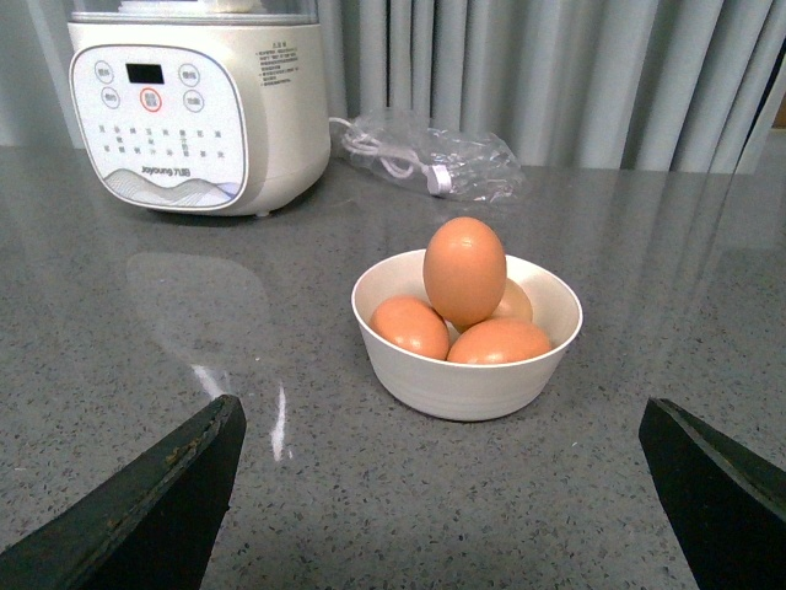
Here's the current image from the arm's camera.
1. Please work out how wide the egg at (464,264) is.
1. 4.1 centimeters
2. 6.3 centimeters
1
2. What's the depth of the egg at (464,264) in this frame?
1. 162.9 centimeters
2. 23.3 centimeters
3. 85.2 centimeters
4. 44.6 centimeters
2
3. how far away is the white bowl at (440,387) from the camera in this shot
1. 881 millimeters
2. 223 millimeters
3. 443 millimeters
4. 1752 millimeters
2
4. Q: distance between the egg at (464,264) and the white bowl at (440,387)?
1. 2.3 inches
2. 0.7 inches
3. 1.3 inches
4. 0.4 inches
1
